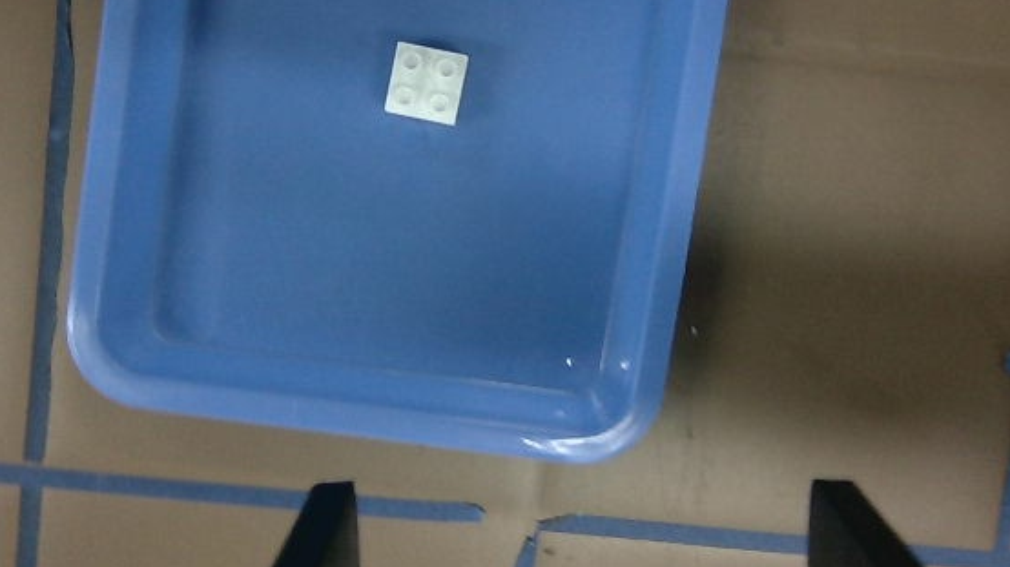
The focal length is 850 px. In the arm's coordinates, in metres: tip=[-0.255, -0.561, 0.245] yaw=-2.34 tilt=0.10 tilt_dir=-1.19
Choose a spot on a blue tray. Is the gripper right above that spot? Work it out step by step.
Blue tray: at (305, 257)
Spot straight below the gripper: (533, 305)
Gap right in the picture ≈ -0.108 m
Gap up in the picture ≈ 0.025 m
Picture right, in the arm's axes = (cos(yaw), sin(yaw)) = (cos(-2.34), sin(-2.34)) = (-0.696, -0.718)
Picture up, in the arm's axes = (-sin(yaw), cos(yaw)) = (0.718, -0.696)
Move = gap right × picture right + gap up × picture up = -0.108 × (-0.696, -0.718) + 0.025 × (0.718, -0.696) = (0.093, 0.060) m
Goal = tip + move = (-0.255, -0.561) + (0.093, 0.060) = (-0.162, -0.501) m
Distance to move = √(0.093² + 0.060²) = 0.111 m
Lined up (within 0.02 m)? 0.111 ≥ 0.02, so no
